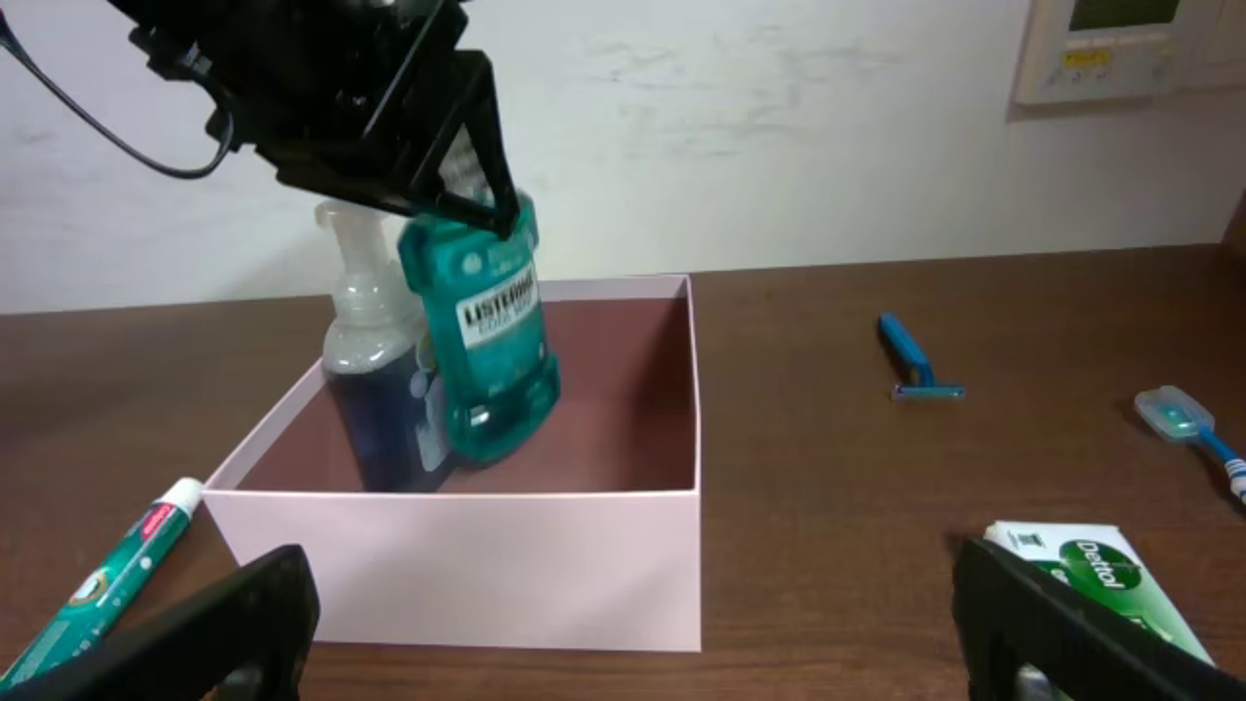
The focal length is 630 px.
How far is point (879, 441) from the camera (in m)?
0.379
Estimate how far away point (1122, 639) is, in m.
0.065
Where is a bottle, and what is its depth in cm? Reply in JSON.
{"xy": [470, 269], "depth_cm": 28.8}
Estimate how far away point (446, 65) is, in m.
0.223
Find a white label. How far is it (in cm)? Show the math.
Position in the image: (491, 310)
Opposite edges: (460, 329), (535, 287)
Size in pixels = √((535 - 460)² + (329 - 287)²) = 86 px
Physical size ≈ 4.4 cm
Distance = focal length · physical size / size in pixels = 630 · 4.4 / 86 = 32.2 cm
